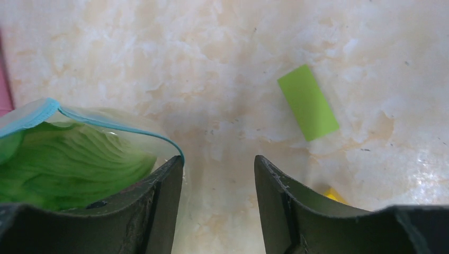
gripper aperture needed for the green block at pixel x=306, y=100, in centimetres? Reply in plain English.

The green block at pixel x=306, y=100 has a width of 2.4 cm.

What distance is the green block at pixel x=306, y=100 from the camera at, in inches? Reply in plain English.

Relative to the camera, the green block at pixel x=306, y=100 sits at a depth of 6.7 in.

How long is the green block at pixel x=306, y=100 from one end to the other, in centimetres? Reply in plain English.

The span of the green block at pixel x=306, y=100 along its longest direction is 5.4 cm.

